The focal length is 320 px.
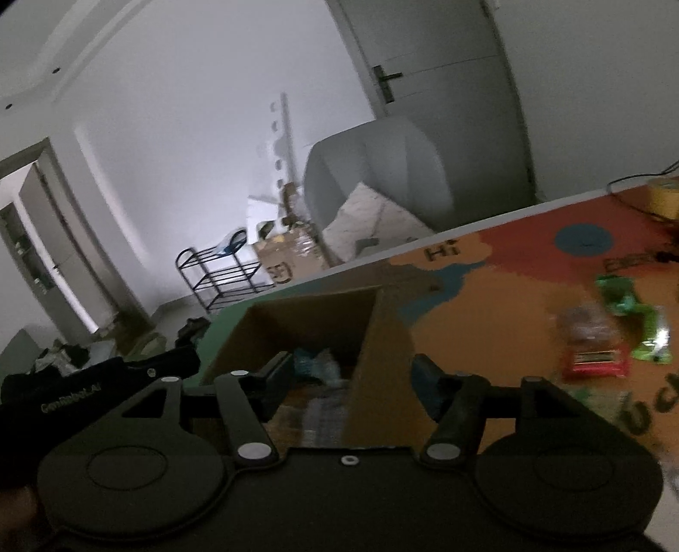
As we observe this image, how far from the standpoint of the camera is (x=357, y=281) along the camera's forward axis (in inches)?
19.50

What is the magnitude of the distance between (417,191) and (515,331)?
2.504ft

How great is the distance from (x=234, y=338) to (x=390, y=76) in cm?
171.1

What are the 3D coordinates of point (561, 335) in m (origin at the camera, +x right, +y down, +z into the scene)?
(0.219, 0.058, 0.260)

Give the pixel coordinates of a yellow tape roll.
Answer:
[666, 195]

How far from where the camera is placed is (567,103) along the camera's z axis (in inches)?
38.15

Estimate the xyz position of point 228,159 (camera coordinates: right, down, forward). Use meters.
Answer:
(-0.697, -0.731, 1.848)

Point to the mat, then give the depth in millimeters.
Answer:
(492,307), 334 millimeters

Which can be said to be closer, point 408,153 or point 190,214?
point 408,153

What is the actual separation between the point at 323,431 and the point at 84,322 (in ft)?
11.29

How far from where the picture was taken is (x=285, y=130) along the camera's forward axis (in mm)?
1688

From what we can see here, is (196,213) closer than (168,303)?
Yes

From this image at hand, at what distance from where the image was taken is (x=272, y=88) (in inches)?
63.21

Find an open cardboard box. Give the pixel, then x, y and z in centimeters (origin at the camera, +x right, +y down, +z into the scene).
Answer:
(384, 342), at (3.4, 5.0, 24.1)

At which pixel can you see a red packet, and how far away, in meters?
(593, 348), 0.215 meters

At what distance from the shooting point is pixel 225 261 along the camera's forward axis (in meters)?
2.23

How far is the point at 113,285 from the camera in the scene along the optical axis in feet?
7.47

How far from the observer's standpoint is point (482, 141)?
1638 mm

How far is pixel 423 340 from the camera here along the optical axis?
340 mm

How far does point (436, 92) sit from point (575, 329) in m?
1.70

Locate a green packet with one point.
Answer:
(651, 332)
